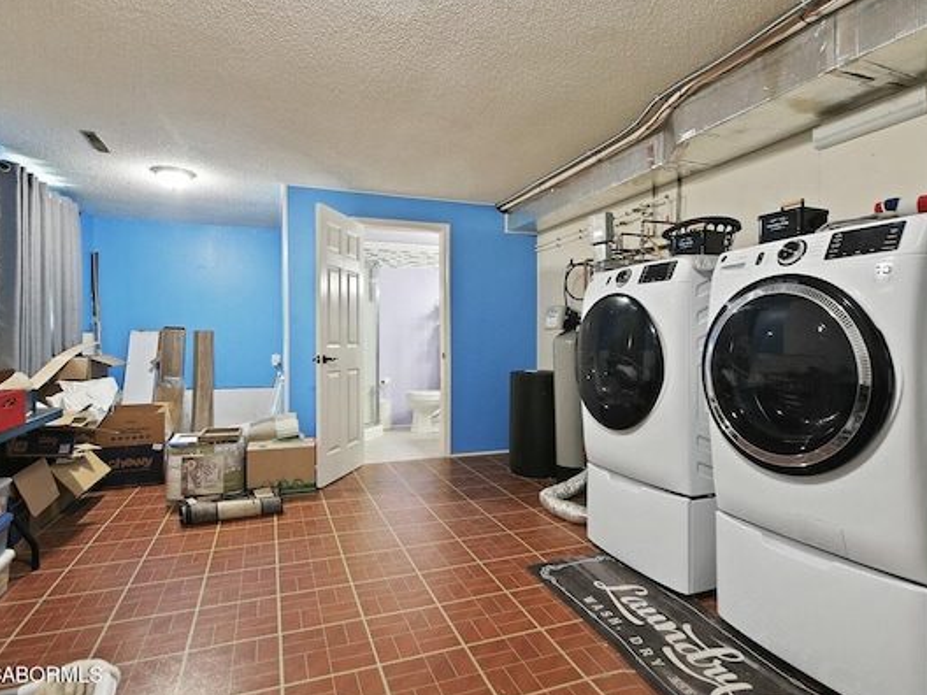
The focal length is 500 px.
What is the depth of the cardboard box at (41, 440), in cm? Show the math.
Endpoints: (7, 444), (77, 440)
True span ≈ 37.0 cm
Span in the image = √((77 - 7)² + (444 - 440)²) = 70 px
Depth = focal length × true span / span in the image = 500 × 37.0 / 70 = 264.3 cm
